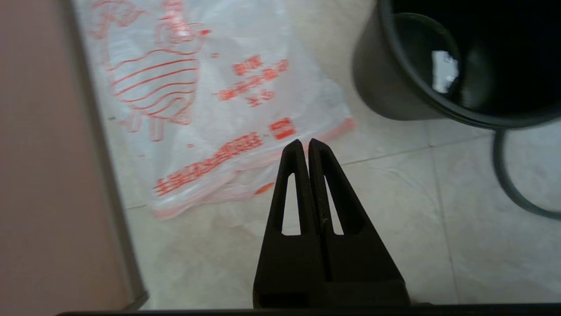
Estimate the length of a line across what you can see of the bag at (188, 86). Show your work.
Actual size ≈ 31.8 cm
Opposite edges: (120, 122), (292, 33)
Apparent size = √((292 - 120)² + (122 - 33)²) = 194 px
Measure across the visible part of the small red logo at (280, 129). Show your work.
Actual size ≈ 3.8 cm
Opposite edges: (272, 134), (292, 124)
Apparent size = √((292 - 272)² + (134 - 124)²) = 22 px
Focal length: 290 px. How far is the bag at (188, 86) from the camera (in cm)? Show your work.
Distance from the camera = focal length · actual size / apparent size = 290 · 31.8 / 194 = 47.5 cm
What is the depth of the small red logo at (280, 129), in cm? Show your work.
Distance from the camera = focal length · actual size / apparent size = 290 · 3.8 / 22 = 50.1 cm
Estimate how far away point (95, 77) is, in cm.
53.6
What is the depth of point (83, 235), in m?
0.481
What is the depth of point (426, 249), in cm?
54.0
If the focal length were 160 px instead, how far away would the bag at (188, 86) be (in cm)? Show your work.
Distance from the camera = focal length · actual size / apparent size = 160 · 31.8 / 194 = 26.2 cm
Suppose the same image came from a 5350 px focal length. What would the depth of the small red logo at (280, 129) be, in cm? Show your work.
Distance from the camera = focal length · actual size / apparent size = 5350 · 3.8 / 22 = 924.1 cm
